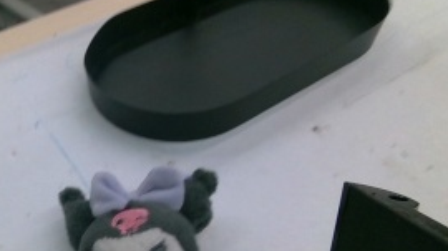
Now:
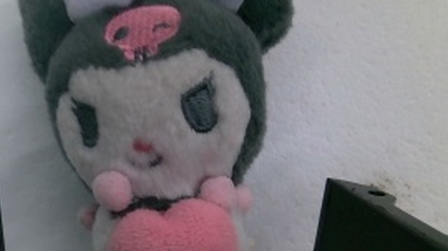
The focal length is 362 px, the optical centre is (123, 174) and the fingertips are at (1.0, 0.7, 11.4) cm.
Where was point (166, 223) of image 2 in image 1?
out of view
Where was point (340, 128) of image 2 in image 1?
out of view
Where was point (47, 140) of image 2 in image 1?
out of view
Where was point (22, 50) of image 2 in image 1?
[62, 233]
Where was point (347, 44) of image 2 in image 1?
[256, 227]
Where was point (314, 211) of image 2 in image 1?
out of view
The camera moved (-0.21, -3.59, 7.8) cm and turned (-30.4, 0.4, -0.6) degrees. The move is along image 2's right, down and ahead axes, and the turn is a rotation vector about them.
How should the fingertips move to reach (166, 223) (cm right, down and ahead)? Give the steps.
In image 1: out of view, so can't triangulate
Depth: about 7.9 cm
Right of the camera = (x - centre x) * depth / focal length = (166 - 123) * 7.9 / 362 = 0.9 cm
Down from the camera = (y - centre y) * depth / focal length = (223 - 174) * 7.9 / 362 = 1.1 cm
From the fingertips = (right, down, depth) - fingertips = (0.9, 1.1, 7.9) - (1.0, 0.7, 11.4) = (-0.1, 0.4, -3.5) cm
If I closed now, would that point be between the fingertips? maybe
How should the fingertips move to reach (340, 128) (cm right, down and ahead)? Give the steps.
In image 1: out of view, so can't triangulate
Depth: about 13.1 cm
Right of the camera: about 8.0 cm
Down from the camera: about -1.7 cm
From the fingertips = (right, down, depth) - fingertips = (8.0, -1.7, 13.1) - (1.0, 0.7, 11.4) = (7.0, -2.4, 1.7) cm
If I closed now, would that point be between the fingertips? no
